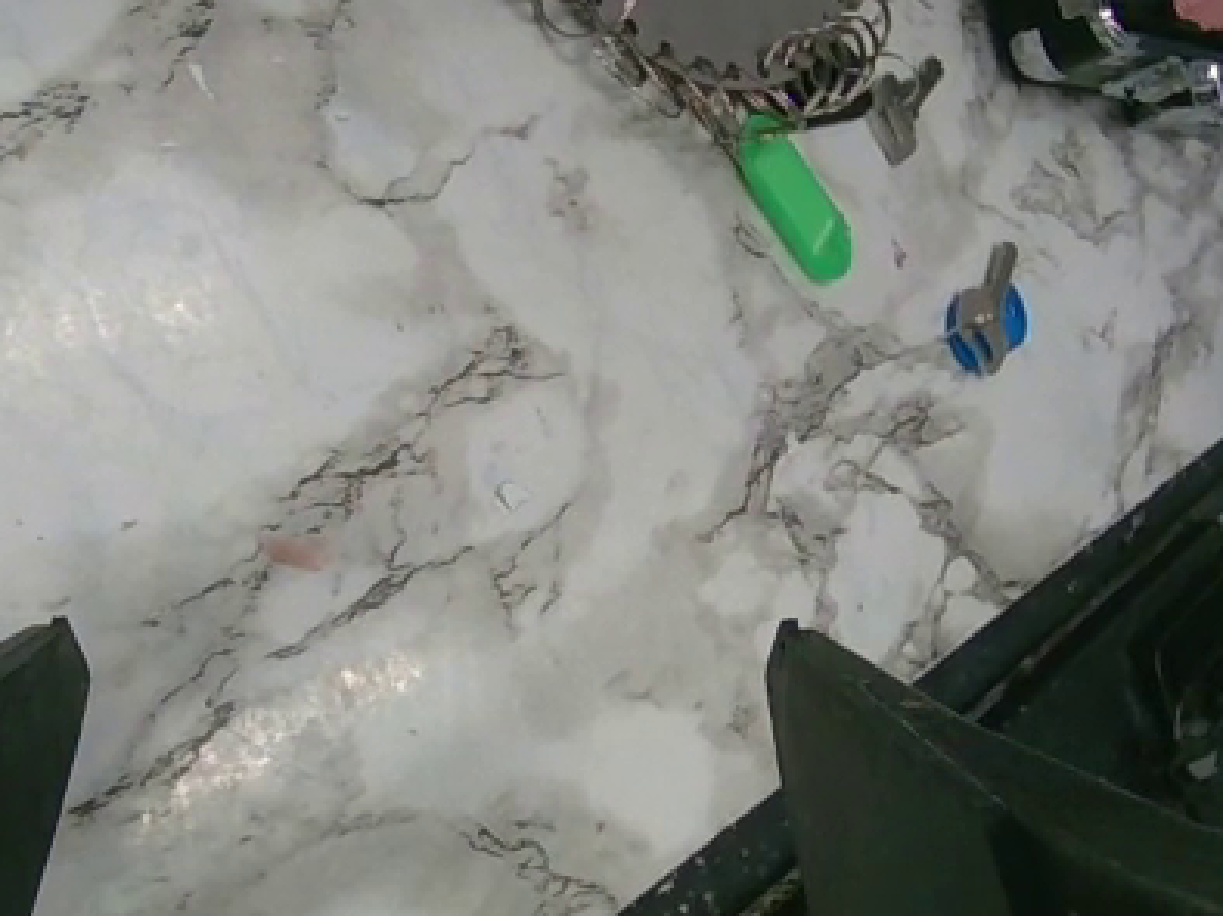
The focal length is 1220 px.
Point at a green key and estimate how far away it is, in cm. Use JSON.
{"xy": [799, 209], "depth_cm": 30.8}
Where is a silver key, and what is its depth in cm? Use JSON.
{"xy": [895, 94], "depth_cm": 35.5}
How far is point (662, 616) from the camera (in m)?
0.26
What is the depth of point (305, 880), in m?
0.20
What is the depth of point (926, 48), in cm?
37.3
